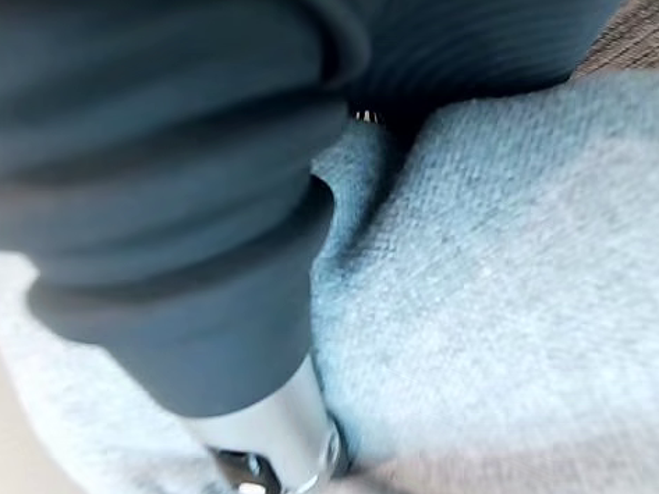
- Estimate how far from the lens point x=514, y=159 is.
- The z-distance from the camera to point x=514, y=159 is 2.8 inches.
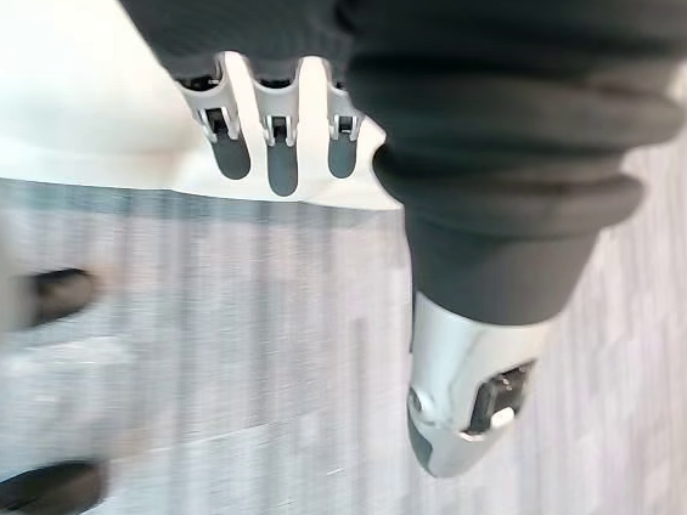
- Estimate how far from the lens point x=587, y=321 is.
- The z-distance from the camera to point x=587, y=321 is 47.8 inches.
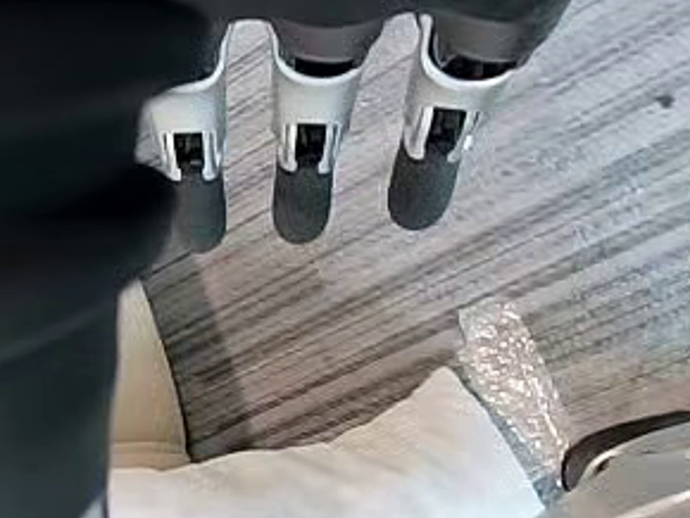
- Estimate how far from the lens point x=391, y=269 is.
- The z-distance from the camera to point x=391, y=269 is 25.2 inches.
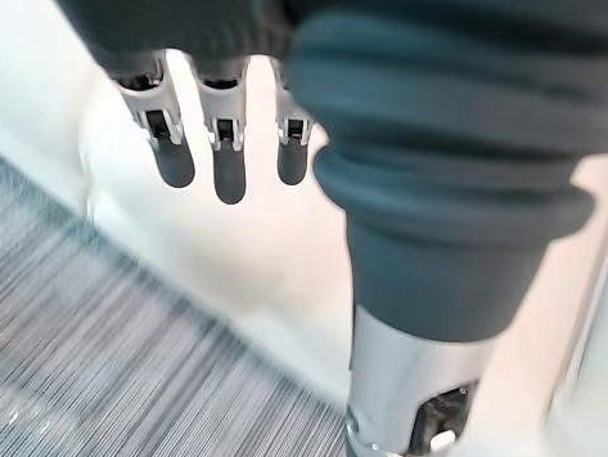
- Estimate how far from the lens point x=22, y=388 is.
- The z-distance from the camera to point x=22, y=388 is 19.0 inches.
